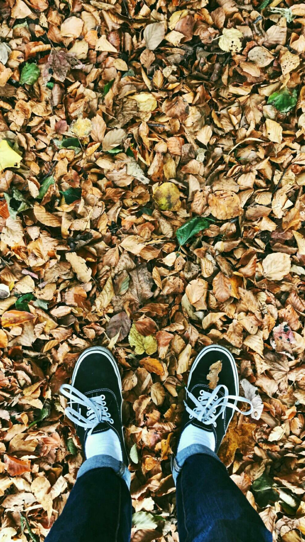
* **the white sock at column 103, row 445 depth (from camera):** 28 inches
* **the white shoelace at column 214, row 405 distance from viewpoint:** 30 inches
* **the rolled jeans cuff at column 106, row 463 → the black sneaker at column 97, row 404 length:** 5 inches
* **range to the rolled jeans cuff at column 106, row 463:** 26 inches
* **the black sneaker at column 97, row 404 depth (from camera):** 30 inches
